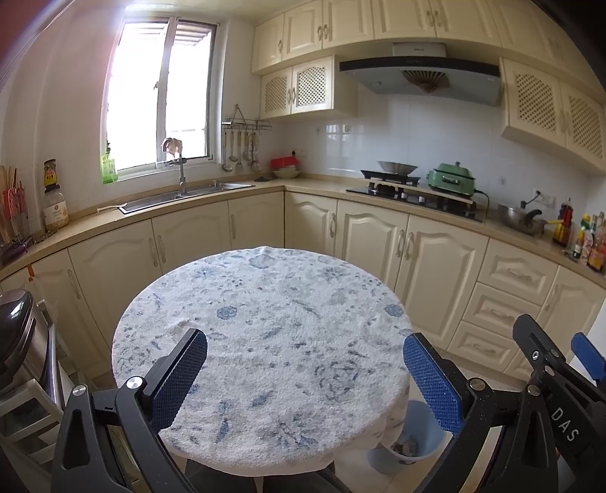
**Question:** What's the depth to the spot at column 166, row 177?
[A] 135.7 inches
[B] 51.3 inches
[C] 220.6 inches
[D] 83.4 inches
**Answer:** B

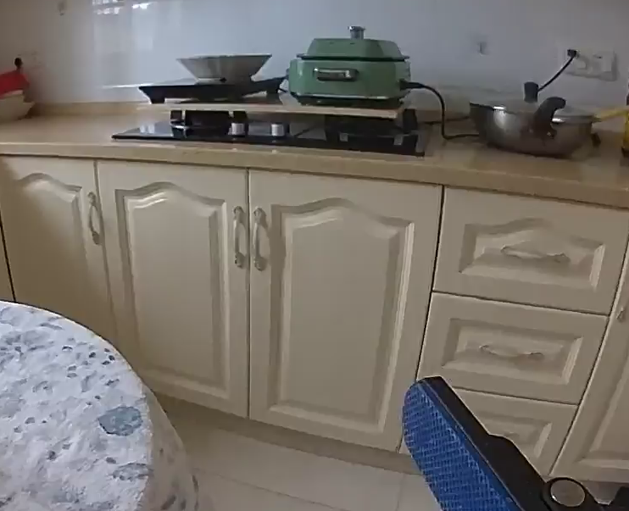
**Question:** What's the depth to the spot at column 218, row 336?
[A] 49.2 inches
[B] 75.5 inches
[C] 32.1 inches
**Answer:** A

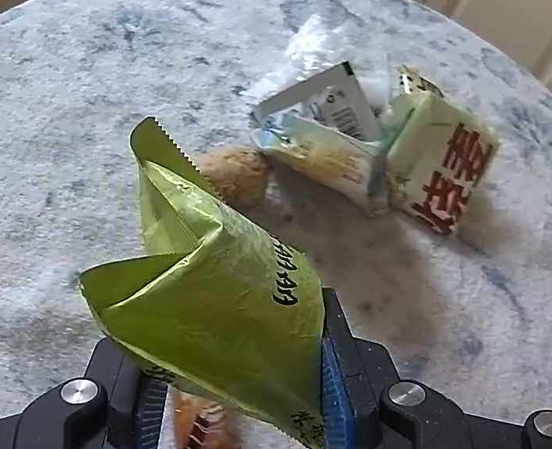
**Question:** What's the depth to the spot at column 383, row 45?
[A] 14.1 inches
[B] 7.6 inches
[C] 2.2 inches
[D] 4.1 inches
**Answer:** A

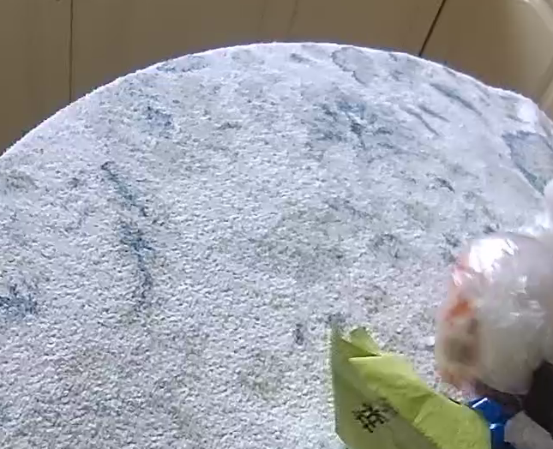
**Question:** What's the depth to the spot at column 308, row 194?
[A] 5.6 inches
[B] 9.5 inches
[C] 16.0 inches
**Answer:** B

